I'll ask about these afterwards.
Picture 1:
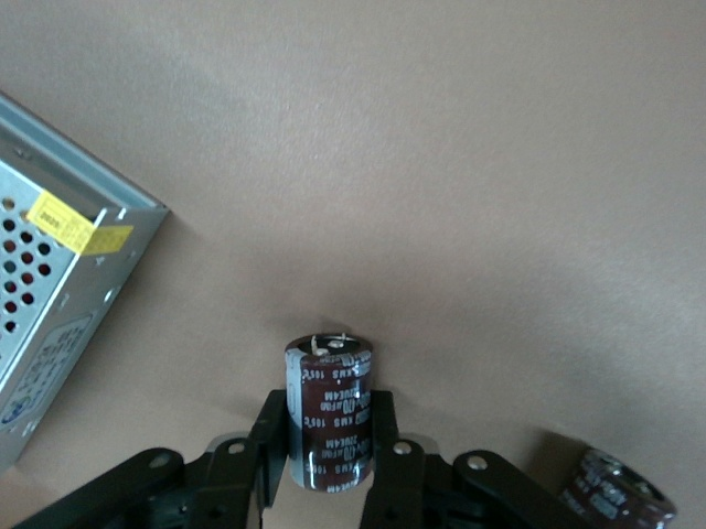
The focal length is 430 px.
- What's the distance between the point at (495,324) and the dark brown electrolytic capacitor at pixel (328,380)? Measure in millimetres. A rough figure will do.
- The actual distance between the point at (495,324) and the dark brown electrolytic capacitor at pixel (328,380) is close to 68 mm.
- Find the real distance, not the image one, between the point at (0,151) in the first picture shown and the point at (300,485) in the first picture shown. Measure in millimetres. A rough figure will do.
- The Euclidean distance from the point at (0,151) in the first picture shown to the point at (300,485) in the first picture shown measures 139 mm.
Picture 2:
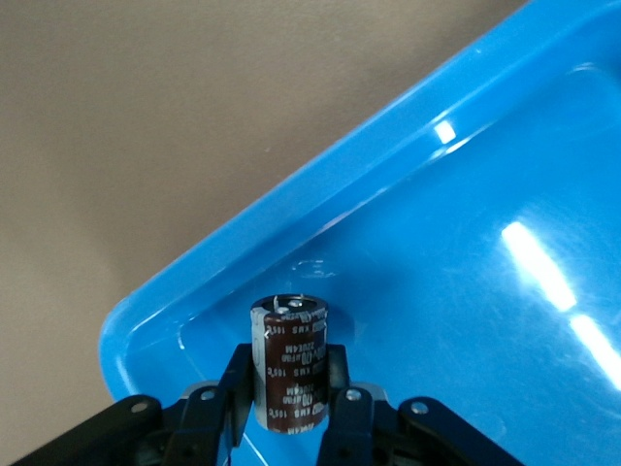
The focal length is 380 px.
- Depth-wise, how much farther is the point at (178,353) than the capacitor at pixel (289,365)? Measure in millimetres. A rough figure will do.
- The range offset of the point at (178,353) beyond the capacitor at pixel (289,365) is 49 mm.
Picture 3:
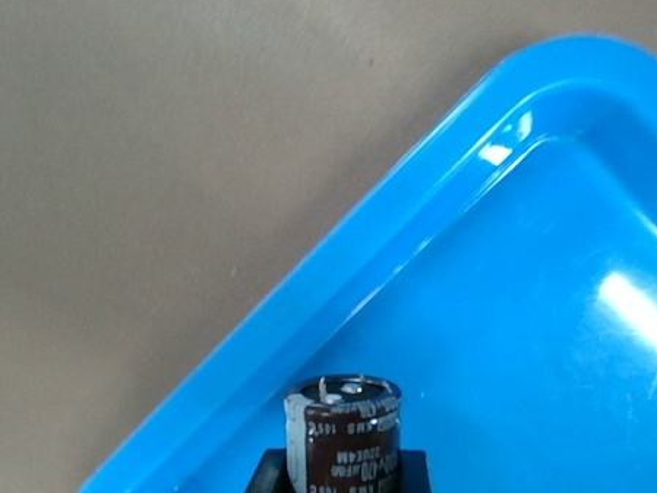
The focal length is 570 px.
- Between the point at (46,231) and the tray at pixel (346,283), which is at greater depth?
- As for the point at (46,231) and the tray at pixel (346,283), the farther away is the point at (46,231).
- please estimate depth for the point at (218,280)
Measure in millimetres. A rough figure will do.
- The camera is separated from the point at (218,280) by 217 mm.
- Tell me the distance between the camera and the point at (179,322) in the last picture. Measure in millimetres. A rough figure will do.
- From the lens, the point at (179,322) in the last picture is about 222 mm away.
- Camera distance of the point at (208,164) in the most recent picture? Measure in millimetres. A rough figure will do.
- The point at (208,164) in the most recent picture sits 214 mm from the camera.
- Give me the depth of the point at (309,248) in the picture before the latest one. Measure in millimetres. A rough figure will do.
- Looking through the camera, the point at (309,248) in the picture before the latest one is about 165 mm away.
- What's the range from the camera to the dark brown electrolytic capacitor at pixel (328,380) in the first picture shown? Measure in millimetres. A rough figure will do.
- The camera sees the dark brown electrolytic capacitor at pixel (328,380) in the first picture shown at a depth of 133 mm.
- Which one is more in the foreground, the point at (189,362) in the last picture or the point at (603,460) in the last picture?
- Between the point at (603,460) in the last picture and the point at (189,362) in the last picture, the nearer to the camera turns out to be the point at (603,460) in the last picture.
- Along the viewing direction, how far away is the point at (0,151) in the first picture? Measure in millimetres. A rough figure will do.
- The depth of the point at (0,151) in the first picture is 126 mm.
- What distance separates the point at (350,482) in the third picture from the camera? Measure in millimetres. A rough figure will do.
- The depth of the point at (350,482) in the third picture is 133 mm.
